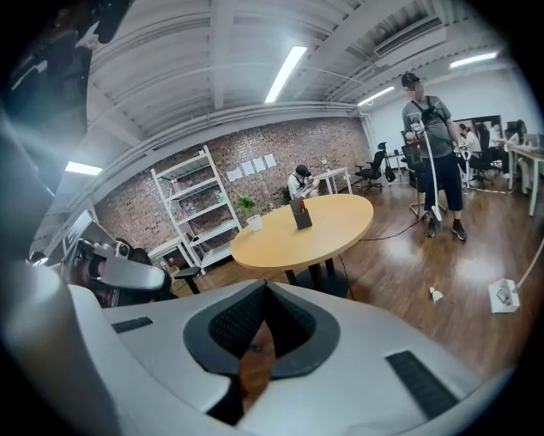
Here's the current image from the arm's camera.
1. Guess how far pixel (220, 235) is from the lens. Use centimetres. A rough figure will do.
265 cm
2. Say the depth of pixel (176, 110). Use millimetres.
1571 mm
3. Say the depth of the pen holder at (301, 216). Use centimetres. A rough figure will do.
69 cm
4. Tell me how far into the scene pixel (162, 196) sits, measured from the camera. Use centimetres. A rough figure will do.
165 cm
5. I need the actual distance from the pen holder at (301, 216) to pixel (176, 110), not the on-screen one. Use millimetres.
2816 mm
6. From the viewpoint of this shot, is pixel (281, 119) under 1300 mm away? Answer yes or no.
No
